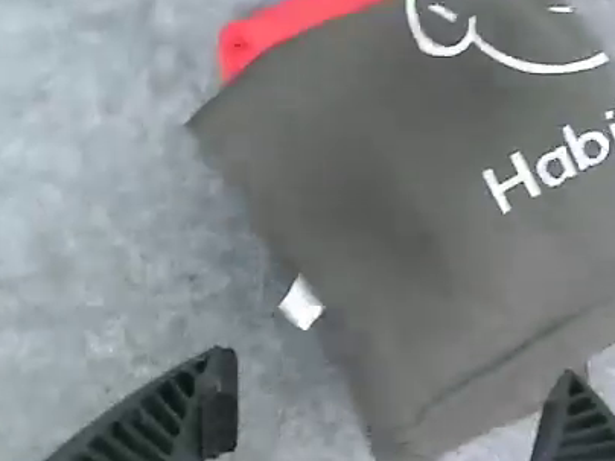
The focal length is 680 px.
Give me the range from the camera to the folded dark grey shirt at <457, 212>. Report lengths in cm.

Roughly 26.1 centimetres from the viewpoint.

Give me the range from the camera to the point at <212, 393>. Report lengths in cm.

Roughly 11.5 centimetres from the viewpoint.

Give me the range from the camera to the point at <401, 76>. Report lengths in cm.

Roughly 25.3 centimetres from the viewpoint.

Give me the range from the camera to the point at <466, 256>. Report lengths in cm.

Roughly 26.2 centimetres from the viewpoint.

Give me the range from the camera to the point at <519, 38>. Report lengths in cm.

Roughly 26.7 centimetres from the viewpoint.

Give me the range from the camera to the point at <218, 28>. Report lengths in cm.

Roughly 28.1 centimetres from the viewpoint.

